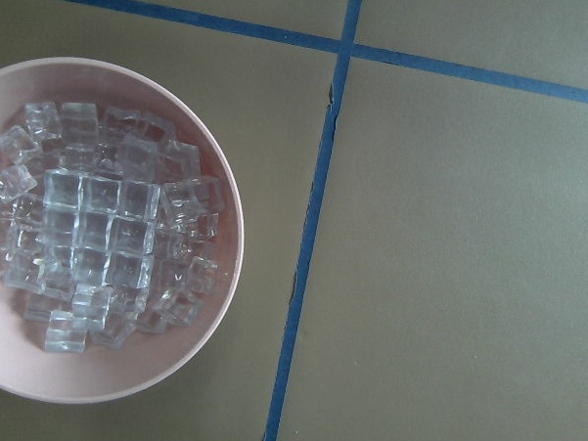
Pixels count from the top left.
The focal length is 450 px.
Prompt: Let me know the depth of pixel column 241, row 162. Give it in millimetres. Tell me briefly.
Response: Close to 354 mm.

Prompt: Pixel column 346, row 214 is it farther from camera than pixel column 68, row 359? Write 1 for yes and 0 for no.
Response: 1

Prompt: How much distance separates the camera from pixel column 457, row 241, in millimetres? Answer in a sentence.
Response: I'd estimate 363 mm.

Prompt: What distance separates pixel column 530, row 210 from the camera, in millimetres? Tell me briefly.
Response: Looks like 363 mm.

